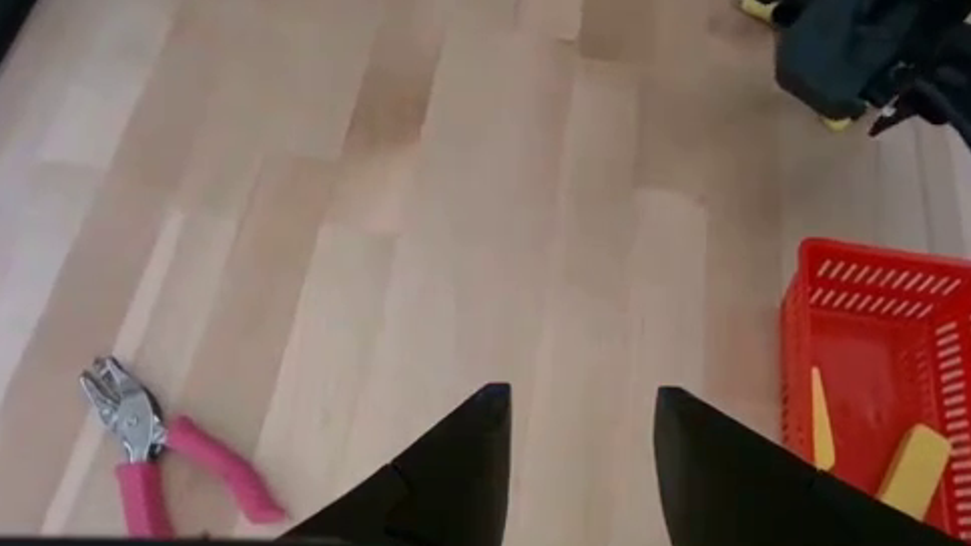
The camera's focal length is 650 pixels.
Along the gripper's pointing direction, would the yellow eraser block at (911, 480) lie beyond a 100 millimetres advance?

Yes

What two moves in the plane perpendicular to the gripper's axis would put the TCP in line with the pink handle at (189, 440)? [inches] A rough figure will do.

You'd move 7 inches left and 5 inches down.

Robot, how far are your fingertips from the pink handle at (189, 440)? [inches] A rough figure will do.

11 inches.

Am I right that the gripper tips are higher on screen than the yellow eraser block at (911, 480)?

Yes.

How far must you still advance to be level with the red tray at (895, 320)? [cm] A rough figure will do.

Approximately 26 centimetres.

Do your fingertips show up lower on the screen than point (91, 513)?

No.

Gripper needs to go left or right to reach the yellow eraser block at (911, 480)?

right

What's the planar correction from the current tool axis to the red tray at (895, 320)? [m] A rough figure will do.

You'd move 0.21 metres right and 0.09 metres down.

